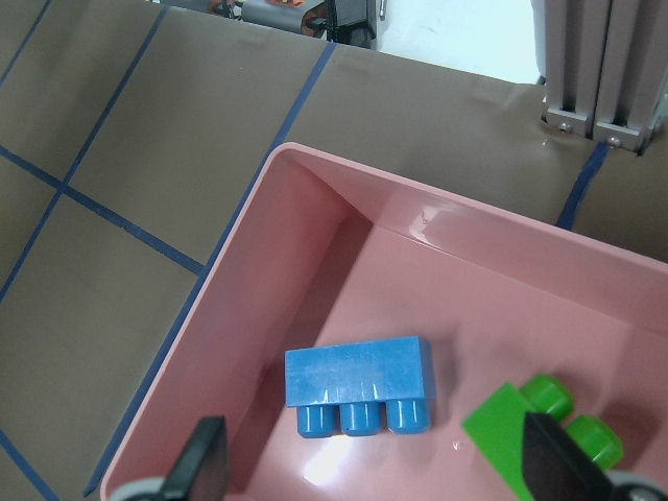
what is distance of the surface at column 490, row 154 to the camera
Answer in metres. 0.362 metres
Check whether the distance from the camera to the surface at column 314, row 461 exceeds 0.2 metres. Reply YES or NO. YES
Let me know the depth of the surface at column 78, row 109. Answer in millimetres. 550 millimetres
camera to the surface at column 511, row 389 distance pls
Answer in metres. 0.285 metres
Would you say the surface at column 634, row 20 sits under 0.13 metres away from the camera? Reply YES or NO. NO
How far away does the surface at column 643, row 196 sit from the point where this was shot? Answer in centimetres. 31.9 centimetres
